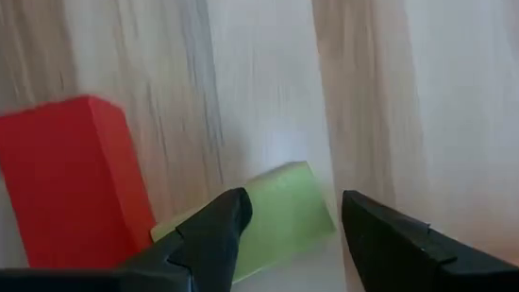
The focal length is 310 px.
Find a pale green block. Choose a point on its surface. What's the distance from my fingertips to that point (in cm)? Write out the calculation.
Where the fingertips would meet: pixel (294, 203), depth ≈ 10.9 cm
Pale green block: pixel (292, 221), depth ≈ 10.8 cm
Forward = object depth − fingertip depth = 10.8 − 10.9 = -0.1 cm
Right of the fingertips ≈ -0.1 cm
Down from the fingertips ≈ 0.6 cm
Total distance = √(forward² + right² + down²) = √((-0.1)² + (-0.1)² + 0.6²) = 0.6 cm
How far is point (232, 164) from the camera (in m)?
0.111
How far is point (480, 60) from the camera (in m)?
0.127
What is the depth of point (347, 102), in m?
0.118
